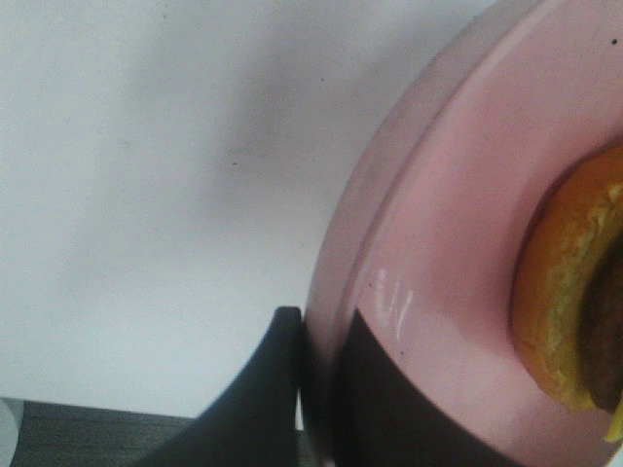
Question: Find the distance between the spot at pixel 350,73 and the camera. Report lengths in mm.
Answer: 216 mm.

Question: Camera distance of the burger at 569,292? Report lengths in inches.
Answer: 5.0 in.

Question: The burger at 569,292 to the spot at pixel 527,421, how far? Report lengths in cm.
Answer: 4.6 cm.

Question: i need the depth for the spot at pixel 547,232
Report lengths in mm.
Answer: 131 mm.

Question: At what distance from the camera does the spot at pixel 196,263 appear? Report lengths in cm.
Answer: 21.6 cm.

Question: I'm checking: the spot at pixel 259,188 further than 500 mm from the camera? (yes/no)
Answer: No.

